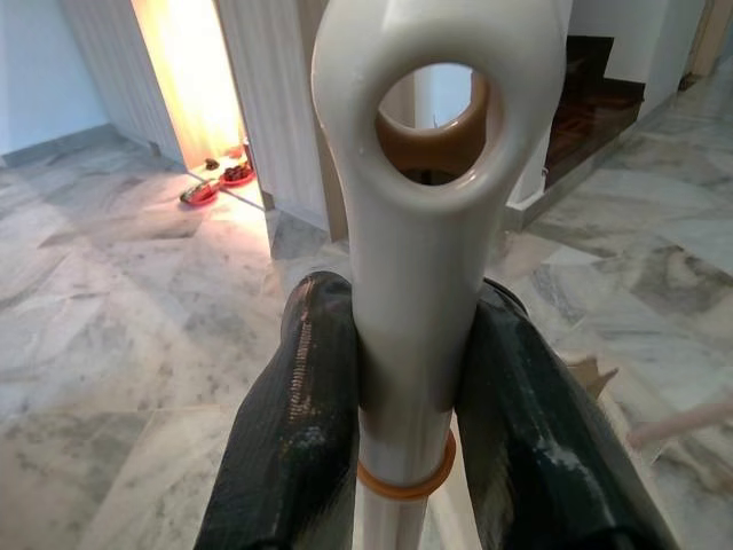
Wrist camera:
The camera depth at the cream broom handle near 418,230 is 6.2 centimeters.
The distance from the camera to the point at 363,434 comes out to 9.5 centimeters.
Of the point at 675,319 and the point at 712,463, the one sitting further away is the point at 675,319.
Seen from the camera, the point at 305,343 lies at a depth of 7.0 centimeters.
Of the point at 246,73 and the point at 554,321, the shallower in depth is the point at 554,321.
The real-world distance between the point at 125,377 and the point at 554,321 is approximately 104.7 centimeters.
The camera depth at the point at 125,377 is 110.6 centimeters.
